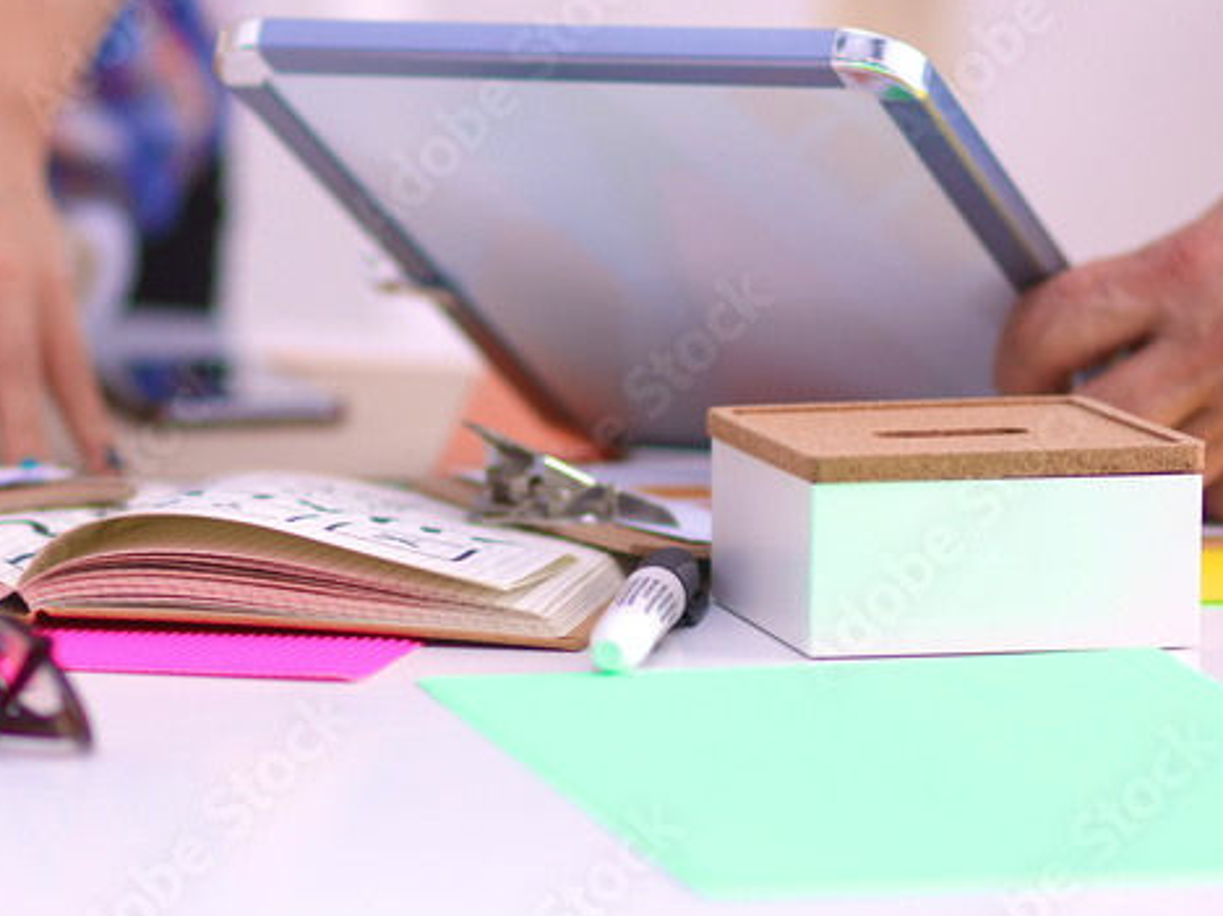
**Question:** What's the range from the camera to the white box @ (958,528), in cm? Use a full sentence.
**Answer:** The white box @ (958,528) appears at a camera distance of 86.2cm.

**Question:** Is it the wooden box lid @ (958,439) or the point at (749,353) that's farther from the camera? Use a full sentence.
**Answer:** Between the wooden box lid @ (958,439) and the point at (749,353), the one lying at greater depth is the point at (749,353).

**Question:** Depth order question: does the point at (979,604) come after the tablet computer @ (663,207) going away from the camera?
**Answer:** no

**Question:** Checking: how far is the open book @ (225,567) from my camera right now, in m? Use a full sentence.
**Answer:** The open book @ (225,567) lies at roughly 0.890m from the camera.

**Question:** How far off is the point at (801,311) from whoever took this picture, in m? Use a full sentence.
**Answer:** The distance between the lens and the point at (801,311) is 1.034m.

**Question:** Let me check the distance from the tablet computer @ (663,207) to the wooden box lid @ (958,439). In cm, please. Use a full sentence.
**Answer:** From the tablet computer @ (663,207) to the wooden box lid @ (958,439) it is 15.2cm.

